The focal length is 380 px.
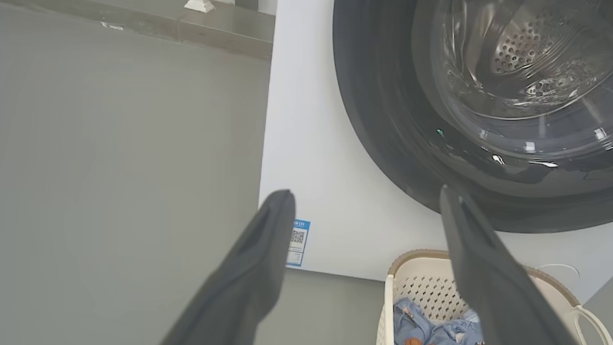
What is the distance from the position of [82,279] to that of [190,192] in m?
0.216

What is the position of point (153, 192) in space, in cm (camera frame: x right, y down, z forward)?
(-26.8, 3.6, 73.7)

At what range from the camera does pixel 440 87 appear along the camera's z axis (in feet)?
1.329

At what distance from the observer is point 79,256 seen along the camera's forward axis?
2.038 feet

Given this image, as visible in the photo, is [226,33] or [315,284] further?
[226,33]

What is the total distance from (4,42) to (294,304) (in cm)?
102.6

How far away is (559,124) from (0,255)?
79.0cm

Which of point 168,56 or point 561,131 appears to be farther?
point 168,56

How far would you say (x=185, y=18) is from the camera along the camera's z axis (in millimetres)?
1202

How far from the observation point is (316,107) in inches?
16.93

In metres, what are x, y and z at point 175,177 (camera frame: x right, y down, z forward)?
(-0.242, 0.009, 0.772)

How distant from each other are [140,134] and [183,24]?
49.3cm

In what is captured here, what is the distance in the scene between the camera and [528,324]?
6.0 centimetres

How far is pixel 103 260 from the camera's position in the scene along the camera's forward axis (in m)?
0.621

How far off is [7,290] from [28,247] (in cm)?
7.4

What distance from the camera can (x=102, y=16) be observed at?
47.89 inches

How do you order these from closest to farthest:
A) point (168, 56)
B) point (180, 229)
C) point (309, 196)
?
point (309, 196) → point (180, 229) → point (168, 56)

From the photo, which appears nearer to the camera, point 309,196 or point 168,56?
point 309,196

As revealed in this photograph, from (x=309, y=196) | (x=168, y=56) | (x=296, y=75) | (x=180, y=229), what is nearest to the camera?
(x=296, y=75)

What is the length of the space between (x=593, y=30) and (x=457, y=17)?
162mm

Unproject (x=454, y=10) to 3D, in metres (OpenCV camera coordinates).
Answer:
(0.152, -0.169, 0.364)

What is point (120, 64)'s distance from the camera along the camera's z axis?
3.545 feet

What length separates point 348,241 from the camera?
56.2cm
